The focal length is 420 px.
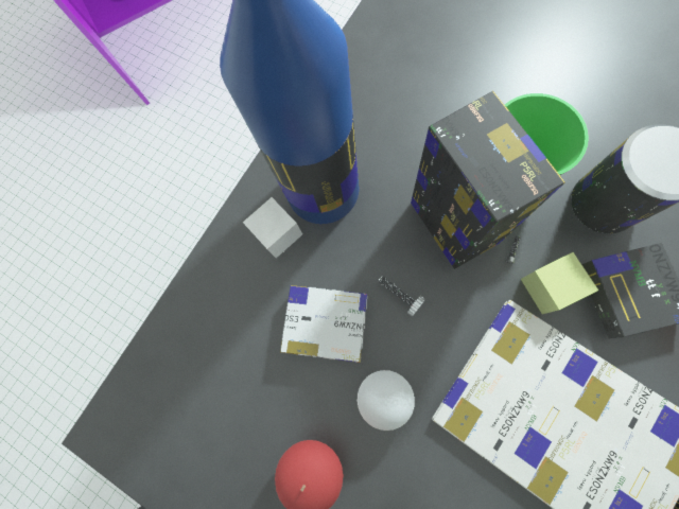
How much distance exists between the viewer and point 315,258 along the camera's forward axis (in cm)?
48.8

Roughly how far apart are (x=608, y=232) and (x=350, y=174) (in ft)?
0.965

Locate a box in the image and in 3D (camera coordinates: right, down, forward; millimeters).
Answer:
(634, 291), at (299, 37, 423)

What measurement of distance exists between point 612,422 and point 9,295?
5.068ft

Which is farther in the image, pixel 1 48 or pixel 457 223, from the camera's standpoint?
pixel 1 48

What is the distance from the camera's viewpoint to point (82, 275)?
4.183 feet

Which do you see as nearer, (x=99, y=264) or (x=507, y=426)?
(x=507, y=426)

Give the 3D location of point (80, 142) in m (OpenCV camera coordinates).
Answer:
(-0.862, -0.372, 1.390)

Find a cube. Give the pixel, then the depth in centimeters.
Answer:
[559, 284], 41.7 centimeters

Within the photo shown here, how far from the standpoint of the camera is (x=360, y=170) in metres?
0.511

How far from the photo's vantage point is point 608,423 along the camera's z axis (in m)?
0.411

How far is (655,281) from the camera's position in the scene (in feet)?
1.390

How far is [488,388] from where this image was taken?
42.7cm

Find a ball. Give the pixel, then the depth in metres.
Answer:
(385, 400), 0.391 metres

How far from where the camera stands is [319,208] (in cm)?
44.6

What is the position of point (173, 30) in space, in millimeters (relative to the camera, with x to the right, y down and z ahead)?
(-584, -790, 1472)

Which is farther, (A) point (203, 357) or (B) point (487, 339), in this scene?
(A) point (203, 357)

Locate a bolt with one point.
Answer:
[402, 295]

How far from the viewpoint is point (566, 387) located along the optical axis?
42.2 cm

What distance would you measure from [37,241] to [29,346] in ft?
1.064

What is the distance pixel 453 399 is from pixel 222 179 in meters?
1.083
